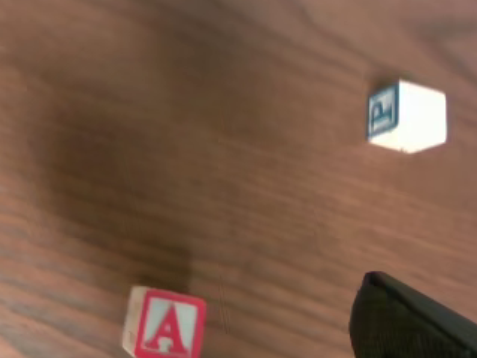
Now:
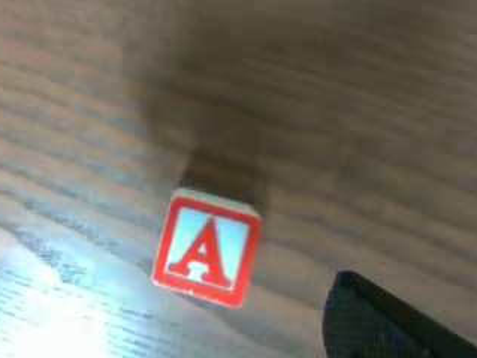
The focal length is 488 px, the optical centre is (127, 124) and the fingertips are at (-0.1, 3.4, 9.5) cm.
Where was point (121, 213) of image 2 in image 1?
[92, 310]
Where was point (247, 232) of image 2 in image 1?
[196, 312]
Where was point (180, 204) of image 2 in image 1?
[149, 294]
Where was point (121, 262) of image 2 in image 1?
[95, 351]
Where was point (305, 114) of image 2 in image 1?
[217, 228]
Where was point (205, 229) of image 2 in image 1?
[168, 312]
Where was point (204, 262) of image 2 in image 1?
[169, 337]
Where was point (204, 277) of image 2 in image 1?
[170, 349]
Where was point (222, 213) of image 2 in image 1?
[178, 299]
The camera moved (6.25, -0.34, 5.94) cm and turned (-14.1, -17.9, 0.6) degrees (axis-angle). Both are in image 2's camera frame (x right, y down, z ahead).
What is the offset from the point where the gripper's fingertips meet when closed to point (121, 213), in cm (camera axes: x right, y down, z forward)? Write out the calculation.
Match in image 1: (92, 310)
Lens distortion: small
Corrected for the turn = (92, 310) rotated by (14.1, 17.9, -0.6) degrees = (246, 184)
Shift in x = 246 - 121 = 125 px
Pixels from centre = 246 - 127 = 119 px
Depth = (focal length * move right - pixels from centre * move ahead) / shift = (488 * 6.25 - 119 * 5.94) / 125 = (3050 - 706.86) / 125 = 2343.14 / 125 = 18.7 cm
Right of the camera = (x - centre x) * depth / focal length = (121 - 127) * 18.7 / 488 = -0.2 cm
Down from the camera = (y - centre y) * depth / focal length = (213 - 124) * 18.7 / 488 = 3.4 cm
From the fingertips = (right, down, depth) - fingertips = (-0.2, 3.4, 18.7) - (-0.1, 3.4, 9.5) = (-0.1, 0.0, 9.2) cm
Between the fingers? no
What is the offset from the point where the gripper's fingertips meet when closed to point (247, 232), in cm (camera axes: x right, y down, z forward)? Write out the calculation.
Match in image 1: (196, 312)
Lens distortion: small
Corrected for the turn = (196, 312) rotated by (14.1, 17.9, -0.6) degrees = (356, 193)
Shift in x = 356 - 247 = 109 px
Pixels from centre = 356 - 127 = 229 px
Depth = (focal length * move right - pixels from centre * move ahead) / shift = (488 * 6.25 - 229 * 5.94) / 109 = (3050 - 1360.26) / 109 = 1689.74 / 109 = 15.5 cm
Right of the camera = (x - centre x) * depth / focal length = (247 - 127) * 15.5 / 488 = 3.8 cm
Down from the camera = (y - centre y) * depth / focal length = (232 - 124) * 15.5 / 488 = 3.4 cm
From the fingertips = (right, down, depth) - fingertips = (3.8, 3.4, 15.5) - (-0.1, 3.4, 9.5) = (3.9, 0.0, 6.0) cm
Between the fingers? no
